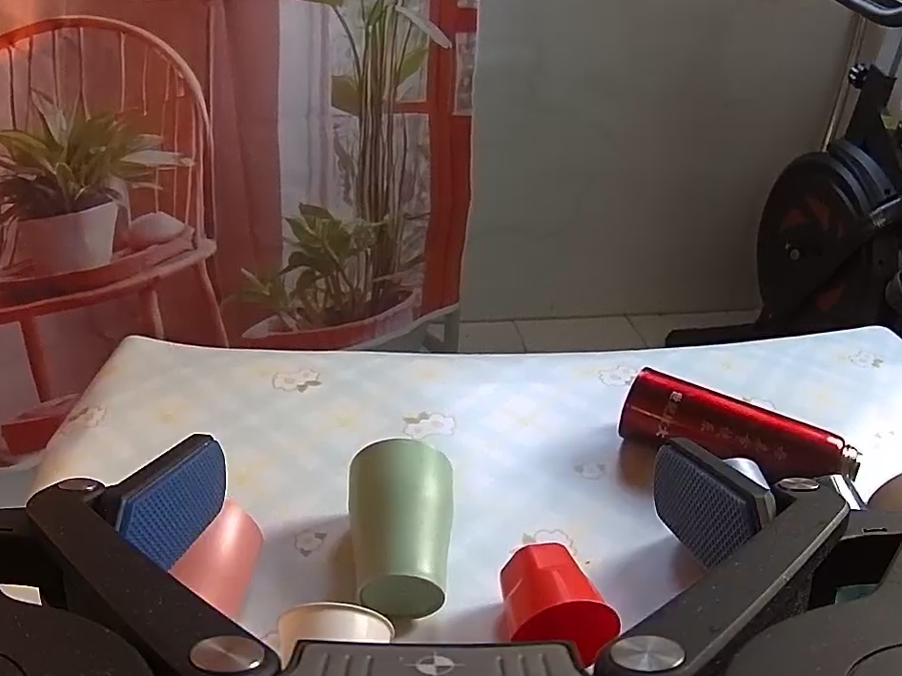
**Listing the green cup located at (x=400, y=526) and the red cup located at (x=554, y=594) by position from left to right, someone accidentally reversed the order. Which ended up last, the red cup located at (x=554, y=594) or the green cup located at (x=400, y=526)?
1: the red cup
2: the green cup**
2: the green cup

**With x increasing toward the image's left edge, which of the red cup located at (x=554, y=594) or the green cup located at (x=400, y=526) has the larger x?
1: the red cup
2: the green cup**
2: the green cup

